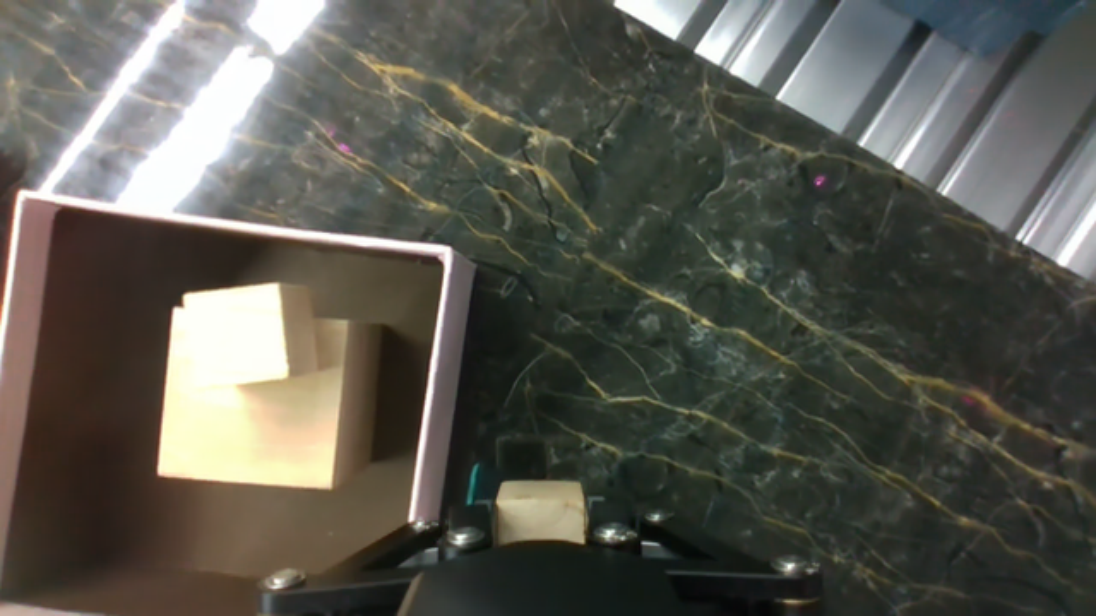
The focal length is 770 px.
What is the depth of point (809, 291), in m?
0.326
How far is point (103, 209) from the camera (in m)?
0.256
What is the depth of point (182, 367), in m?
0.265
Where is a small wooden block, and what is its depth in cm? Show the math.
Location: (252, 331)
Edges: (245, 286), (257, 381)
Span in the image = √((257 − 245)² + (381 − 286)²) = 96 px
True span ≈ 3.0 cm
Depth = focal length × true span ÷ span in the image = 770 × 3.0 ÷ 96 = 24.1 cm
